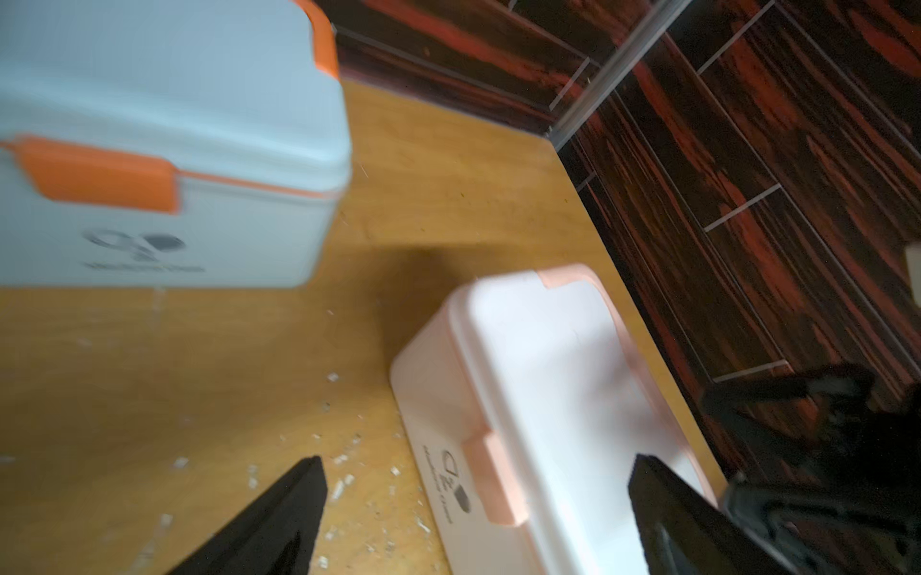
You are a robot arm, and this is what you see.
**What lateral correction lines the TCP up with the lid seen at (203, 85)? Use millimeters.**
Close to 129 mm to the left.

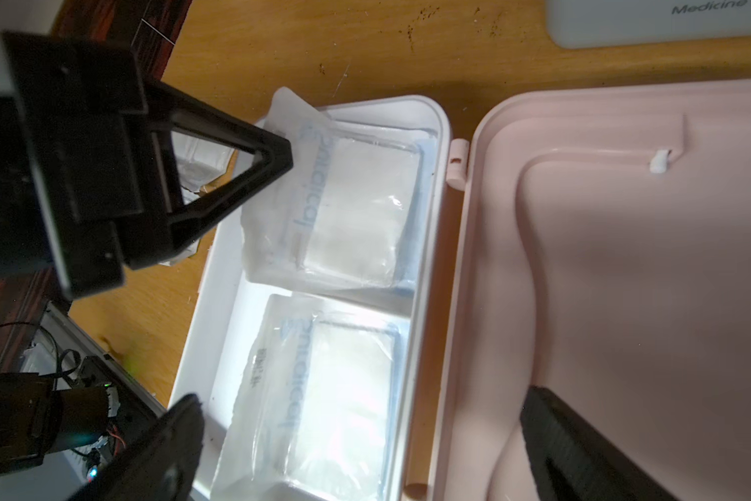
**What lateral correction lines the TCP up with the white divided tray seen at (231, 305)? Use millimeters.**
Close to 93 mm to the left.

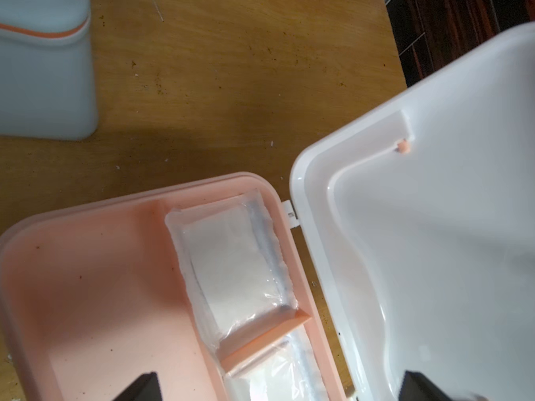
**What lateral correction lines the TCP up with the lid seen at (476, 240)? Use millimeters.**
Close to 112 mm to the right.

